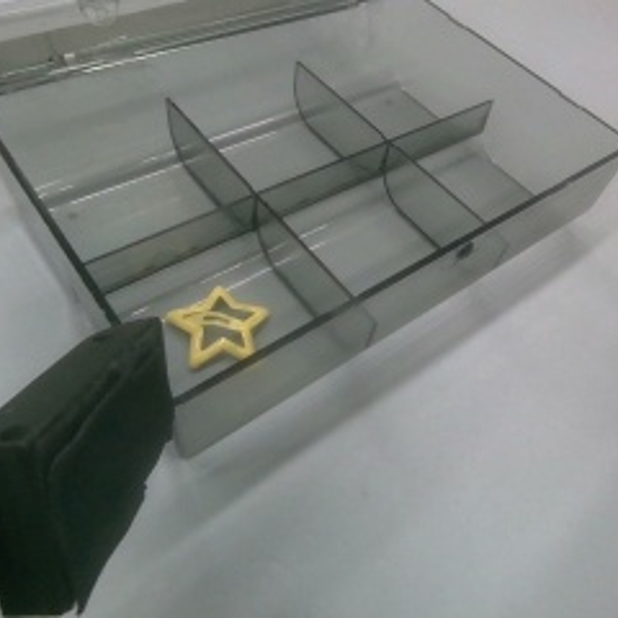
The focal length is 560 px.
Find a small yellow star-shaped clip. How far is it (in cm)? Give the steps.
Position in the image: (220, 323)
Edges: (189, 343), (262, 306)
Size in the image = √((262 − 189)² + (343 − 306)²) = 82 px
True size ≈ 2.6 cm
Distance = focal length × true size ÷ size in the image = 560 × 2.6 ÷ 82 = 17.8 cm
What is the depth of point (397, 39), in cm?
25.7
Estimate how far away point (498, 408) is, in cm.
17.9
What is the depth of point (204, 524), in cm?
14.5
